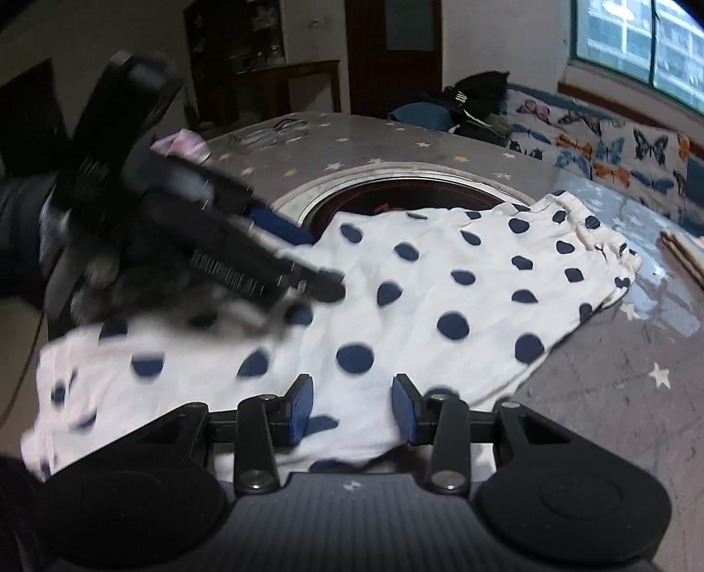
**Question:** Quick one: depth of point (401,159)? (in cm)
**Answer:** It's 43.6 centimeters away.

**Question:** What's the distance from my viewpoint to point (385,222)? (in cm)
**Answer:** 27.8 centimeters from the camera.

**Question:** what's the real distance point (591,381) to point (467,97)
(in cm)
**Answer:** They're about 173.9 centimeters apart.

**Question:** What's the distance from my viewpoint to point (467,97)? (in cm)
**Answer:** About 139.5 centimeters from the camera.

**Question:** Is point (591,381) farther from the camera than point (405,118)? Write 1 for yes and 0 for no.
**Answer:** 0

**Question:** Tell me how far into the scene point (498,65) sits, measured from the camera. (in cm)
**Answer:** Point (498,65) sits about 152.3 centimeters away.

**Question:** In this picture, how far from the camera is point (522,439)? (in cm)
**Answer:** It's about 6.6 centimeters away.

**Question:** Please estimate how far point (522,439) lies from point (385,222). (in cm)
**Answer:** Estimated: 23.6 centimeters.

